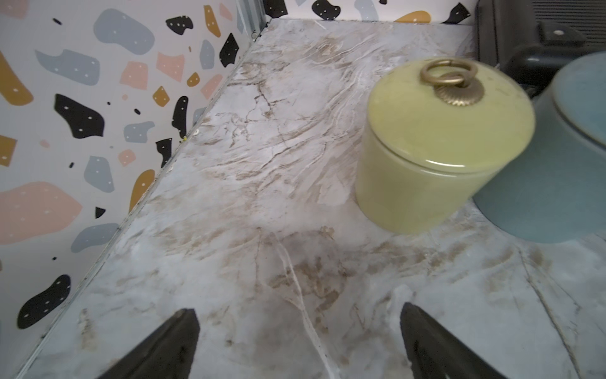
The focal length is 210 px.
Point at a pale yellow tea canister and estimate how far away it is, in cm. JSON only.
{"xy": [451, 125], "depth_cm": 10.2}
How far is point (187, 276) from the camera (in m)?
0.18
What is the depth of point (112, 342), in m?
0.16
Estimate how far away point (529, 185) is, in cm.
13.1
